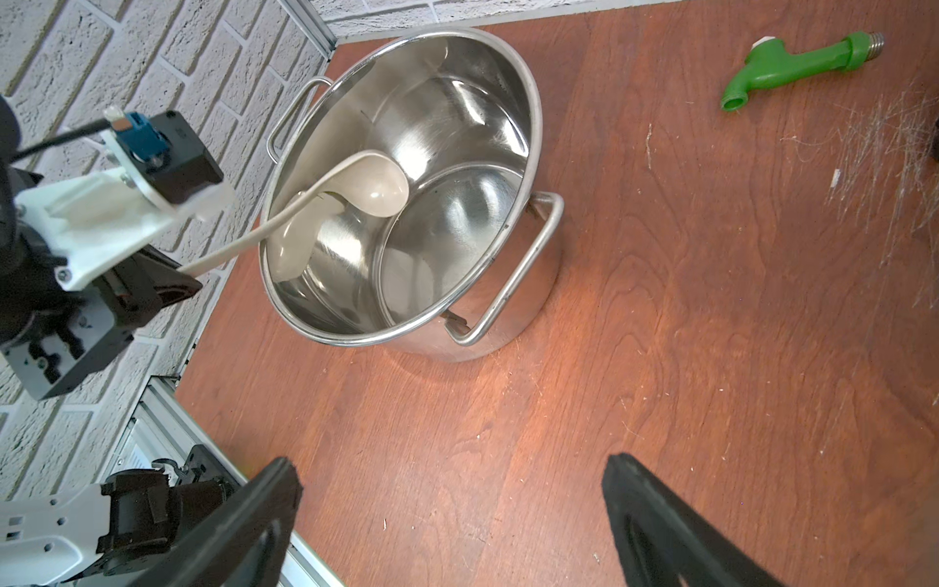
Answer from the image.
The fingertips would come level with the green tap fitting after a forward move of thirty centimetres.
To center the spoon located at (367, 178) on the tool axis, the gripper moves nine centimetres to the left and three centimetres up.
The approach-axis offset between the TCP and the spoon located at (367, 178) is thirty centimetres.
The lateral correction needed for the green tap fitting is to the right.
